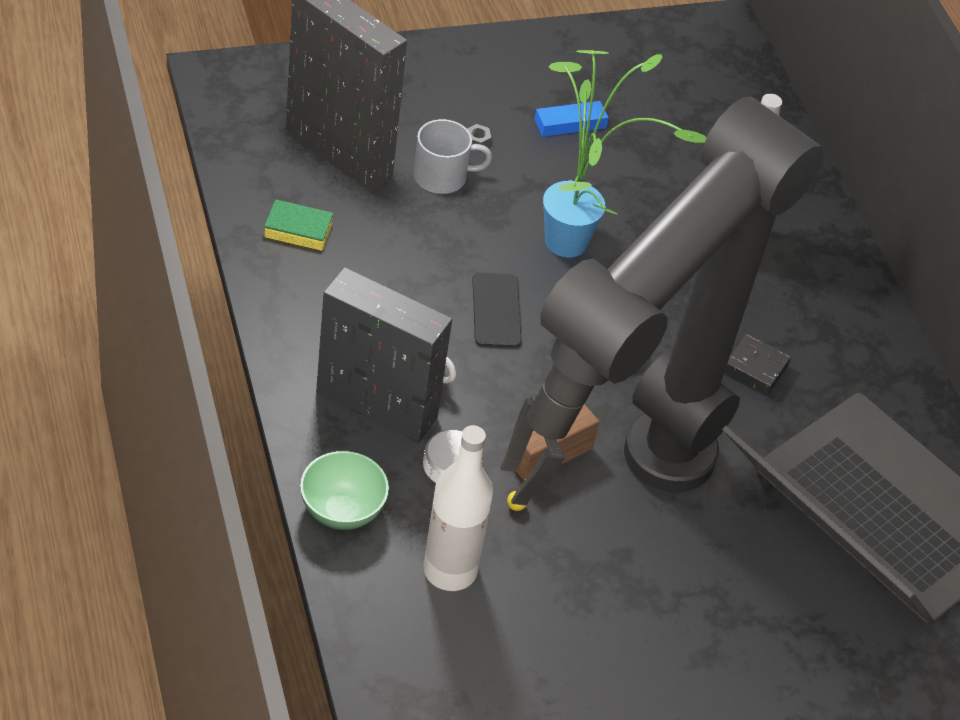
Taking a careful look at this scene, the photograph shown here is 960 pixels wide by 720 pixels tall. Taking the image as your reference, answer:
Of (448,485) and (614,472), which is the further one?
(614,472)

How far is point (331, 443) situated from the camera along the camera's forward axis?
113.97 inches

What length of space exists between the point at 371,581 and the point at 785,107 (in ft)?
4.081

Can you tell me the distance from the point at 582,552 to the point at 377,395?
37.1 cm

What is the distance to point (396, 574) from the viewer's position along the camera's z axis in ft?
9.057

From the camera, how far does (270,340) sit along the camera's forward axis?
3.008 m

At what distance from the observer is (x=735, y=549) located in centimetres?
285.2

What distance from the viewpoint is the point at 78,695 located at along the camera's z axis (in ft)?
11.748

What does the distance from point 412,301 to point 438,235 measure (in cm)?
41.5

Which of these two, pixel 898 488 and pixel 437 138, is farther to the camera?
pixel 437 138

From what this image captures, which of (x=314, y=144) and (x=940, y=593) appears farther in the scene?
(x=314, y=144)

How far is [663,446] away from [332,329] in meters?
0.504

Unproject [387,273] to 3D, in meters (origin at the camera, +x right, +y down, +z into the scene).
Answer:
(-0.144, -0.135, 3.122)

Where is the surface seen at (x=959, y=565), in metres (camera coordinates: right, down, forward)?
(0.686, 0.294, 2.862)

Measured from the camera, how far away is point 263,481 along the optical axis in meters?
3.930

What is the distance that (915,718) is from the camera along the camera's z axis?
270.2 centimetres

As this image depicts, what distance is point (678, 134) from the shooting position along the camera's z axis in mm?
2875
